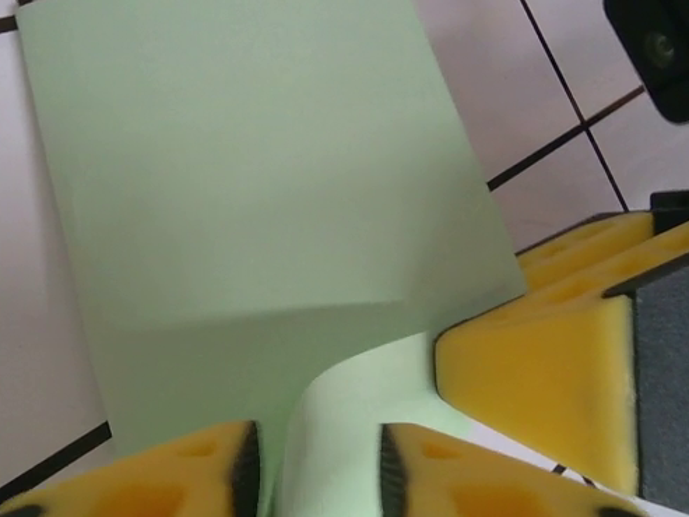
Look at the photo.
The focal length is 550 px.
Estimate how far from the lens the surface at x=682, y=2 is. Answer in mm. The z-distance from the camera to the surface at x=682, y=2 is 134 mm.
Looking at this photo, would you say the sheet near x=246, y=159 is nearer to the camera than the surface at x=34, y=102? no
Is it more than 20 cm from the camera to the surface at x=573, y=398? no
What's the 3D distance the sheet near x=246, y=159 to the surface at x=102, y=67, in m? The 3D distance between the sheet near x=246, y=159 and the surface at x=102, y=67 comes to 0.045 m.
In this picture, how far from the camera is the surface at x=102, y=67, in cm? The distance between the lens and the surface at x=102, y=67 is 14.1 cm.
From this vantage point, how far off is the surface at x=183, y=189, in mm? From the lens, the surface at x=183, y=189 is about 147 mm away.
